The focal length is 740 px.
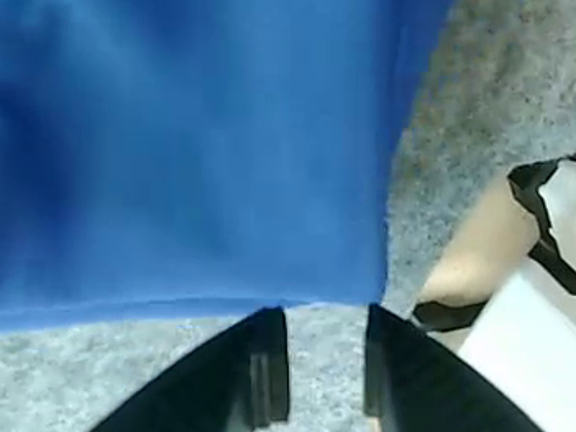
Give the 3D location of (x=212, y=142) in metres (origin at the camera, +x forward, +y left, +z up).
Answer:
(0.138, 0.014, 0.014)

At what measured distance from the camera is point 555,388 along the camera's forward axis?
171 mm

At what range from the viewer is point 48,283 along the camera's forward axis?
140 millimetres

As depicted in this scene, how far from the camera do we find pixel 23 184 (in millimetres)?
135

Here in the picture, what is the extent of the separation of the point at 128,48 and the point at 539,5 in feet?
0.276

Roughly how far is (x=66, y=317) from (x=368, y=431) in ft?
0.318

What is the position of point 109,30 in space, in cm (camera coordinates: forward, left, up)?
(12.6, 3.0, 3.1)

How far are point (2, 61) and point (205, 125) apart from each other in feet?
0.115

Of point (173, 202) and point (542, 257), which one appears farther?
point (542, 257)

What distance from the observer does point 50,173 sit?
5.34 inches

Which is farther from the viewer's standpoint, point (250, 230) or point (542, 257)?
point (542, 257)

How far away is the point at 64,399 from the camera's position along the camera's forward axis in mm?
169

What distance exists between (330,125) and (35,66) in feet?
0.169

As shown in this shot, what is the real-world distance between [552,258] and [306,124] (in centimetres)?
9.2

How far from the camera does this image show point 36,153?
0.439 ft

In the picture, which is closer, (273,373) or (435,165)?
(273,373)

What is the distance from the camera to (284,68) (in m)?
0.132

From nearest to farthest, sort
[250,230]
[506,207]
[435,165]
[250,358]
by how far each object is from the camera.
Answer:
1. [250,358]
2. [250,230]
3. [435,165]
4. [506,207]

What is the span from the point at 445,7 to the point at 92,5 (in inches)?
2.57

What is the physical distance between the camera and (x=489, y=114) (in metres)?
0.163

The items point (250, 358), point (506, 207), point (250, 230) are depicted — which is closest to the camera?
point (250, 358)

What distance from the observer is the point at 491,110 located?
163mm

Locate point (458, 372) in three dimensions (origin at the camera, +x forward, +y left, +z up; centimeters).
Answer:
(11.6, -2.7, -2.5)
